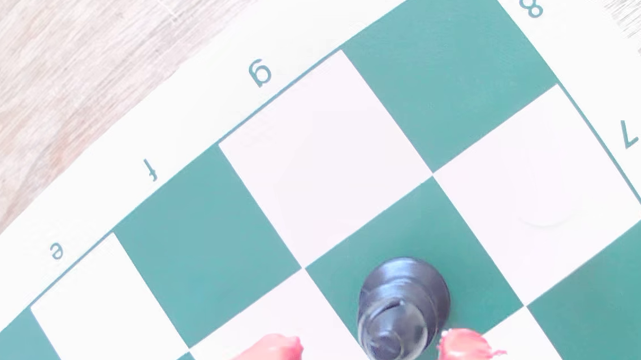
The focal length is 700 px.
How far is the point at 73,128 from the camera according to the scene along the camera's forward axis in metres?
0.180

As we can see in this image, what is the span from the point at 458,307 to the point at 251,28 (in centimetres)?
8.5

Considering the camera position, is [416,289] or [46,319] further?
[46,319]

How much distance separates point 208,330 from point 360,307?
43 mm

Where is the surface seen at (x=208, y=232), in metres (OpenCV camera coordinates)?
(-0.028, 0.013, 0.171)

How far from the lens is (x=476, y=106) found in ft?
0.524

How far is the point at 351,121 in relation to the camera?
0.165 metres

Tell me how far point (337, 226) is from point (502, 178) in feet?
0.132

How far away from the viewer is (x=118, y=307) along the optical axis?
6.93 inches

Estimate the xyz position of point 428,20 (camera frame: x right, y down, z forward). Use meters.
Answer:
(0.025, -0.039, 0.162)

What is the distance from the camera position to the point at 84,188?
178 mm

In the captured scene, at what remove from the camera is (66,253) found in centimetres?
18.0

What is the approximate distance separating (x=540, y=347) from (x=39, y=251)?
0.136 meters

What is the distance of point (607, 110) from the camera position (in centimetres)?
15.4

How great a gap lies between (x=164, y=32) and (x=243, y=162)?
42mm

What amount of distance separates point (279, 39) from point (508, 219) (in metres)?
0.070

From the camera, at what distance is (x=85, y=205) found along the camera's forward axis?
0.178 m

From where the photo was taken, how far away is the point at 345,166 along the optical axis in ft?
0.542

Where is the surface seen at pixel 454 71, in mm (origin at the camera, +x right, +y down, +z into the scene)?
(31, -26, 161)
